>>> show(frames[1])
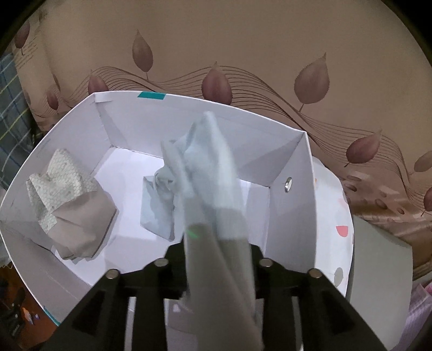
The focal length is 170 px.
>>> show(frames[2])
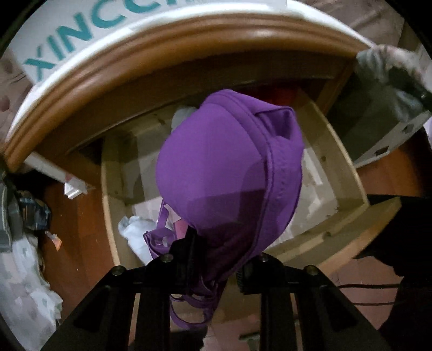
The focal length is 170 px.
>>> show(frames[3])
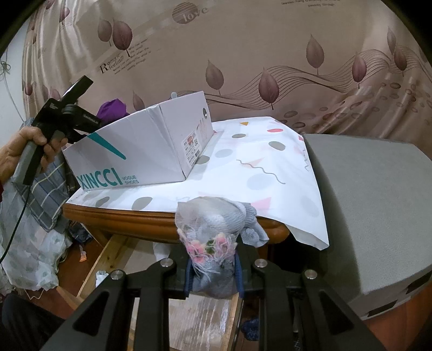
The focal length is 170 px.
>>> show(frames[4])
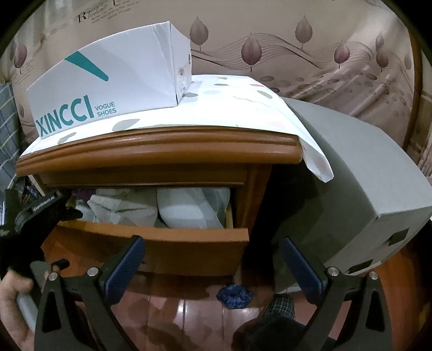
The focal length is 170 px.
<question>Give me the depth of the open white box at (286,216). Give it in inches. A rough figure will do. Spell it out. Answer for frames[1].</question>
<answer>Six inches.</answer>
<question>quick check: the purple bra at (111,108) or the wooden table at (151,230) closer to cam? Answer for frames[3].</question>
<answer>The wooden table.</answer>
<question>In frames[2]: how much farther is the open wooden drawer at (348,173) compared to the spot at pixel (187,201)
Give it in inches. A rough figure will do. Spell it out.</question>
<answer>Four inches.</answer>
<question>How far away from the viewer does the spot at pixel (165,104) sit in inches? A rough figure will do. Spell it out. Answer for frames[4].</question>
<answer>Seven inches.</answer>
